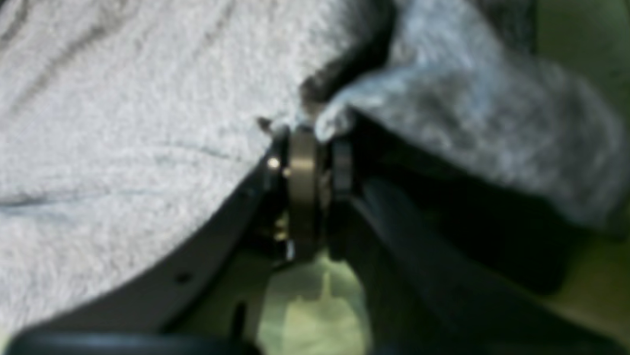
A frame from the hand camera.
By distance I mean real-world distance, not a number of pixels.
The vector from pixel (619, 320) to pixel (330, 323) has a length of 94 millimeters.
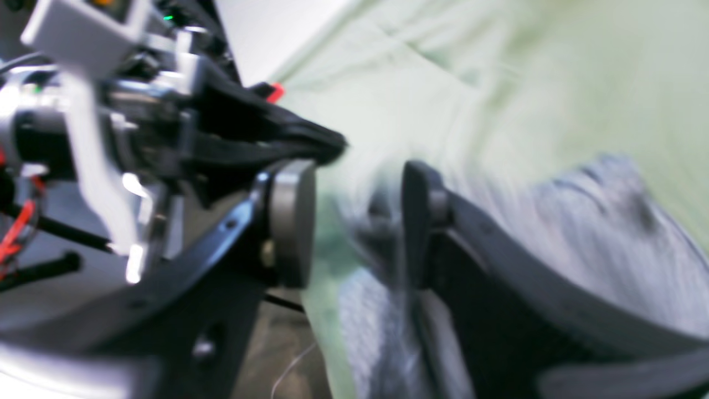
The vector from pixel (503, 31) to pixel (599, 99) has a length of 118 millimeters.
